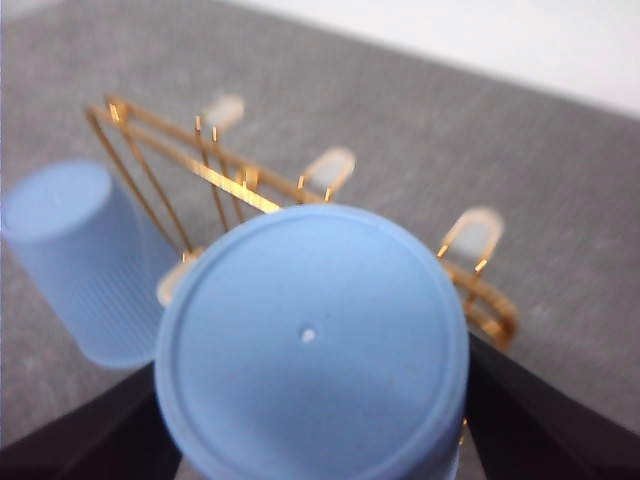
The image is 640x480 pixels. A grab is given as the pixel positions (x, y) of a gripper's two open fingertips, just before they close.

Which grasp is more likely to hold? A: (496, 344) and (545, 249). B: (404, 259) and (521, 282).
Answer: B

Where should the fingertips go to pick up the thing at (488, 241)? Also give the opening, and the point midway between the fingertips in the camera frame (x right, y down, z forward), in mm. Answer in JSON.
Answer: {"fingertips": [[421, 259], [504, 282]], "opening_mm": 39, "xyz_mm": [64, 15, 217]}

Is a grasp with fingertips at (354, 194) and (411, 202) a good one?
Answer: No

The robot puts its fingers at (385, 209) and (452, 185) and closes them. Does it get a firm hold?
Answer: No

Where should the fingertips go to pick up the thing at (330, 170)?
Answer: [[300, 204], [366, 198]]

